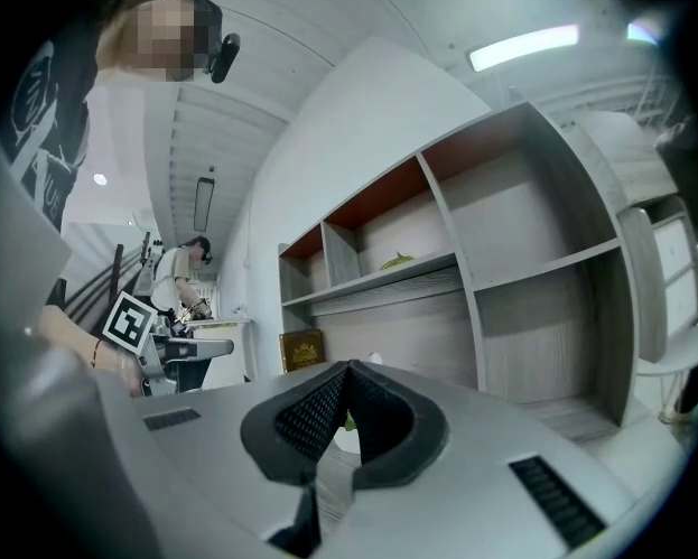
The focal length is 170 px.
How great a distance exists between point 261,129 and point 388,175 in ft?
6.48

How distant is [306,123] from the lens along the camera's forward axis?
96.1cm

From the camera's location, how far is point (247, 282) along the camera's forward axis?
157.9cm

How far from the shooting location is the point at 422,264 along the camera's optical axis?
0.29 m

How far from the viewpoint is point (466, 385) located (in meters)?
0.31

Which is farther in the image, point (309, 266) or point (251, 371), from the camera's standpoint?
point (251, 371)

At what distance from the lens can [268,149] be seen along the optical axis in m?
1.60

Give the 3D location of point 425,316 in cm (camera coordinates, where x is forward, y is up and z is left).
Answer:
(39.2, -9.1, -18.8)

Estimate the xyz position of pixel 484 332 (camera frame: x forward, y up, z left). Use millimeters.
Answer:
(295, -112, -287)

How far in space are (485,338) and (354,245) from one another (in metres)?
0.44

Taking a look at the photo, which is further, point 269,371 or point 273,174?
point 273,174

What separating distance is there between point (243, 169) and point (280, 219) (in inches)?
61.36

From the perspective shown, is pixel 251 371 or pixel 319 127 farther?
pixel 251 371

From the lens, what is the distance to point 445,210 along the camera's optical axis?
0.812 ft

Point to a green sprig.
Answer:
(396, 261)

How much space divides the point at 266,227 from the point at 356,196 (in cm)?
110.7

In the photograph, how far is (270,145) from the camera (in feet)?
5.08

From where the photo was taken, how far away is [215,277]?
375.8 cm
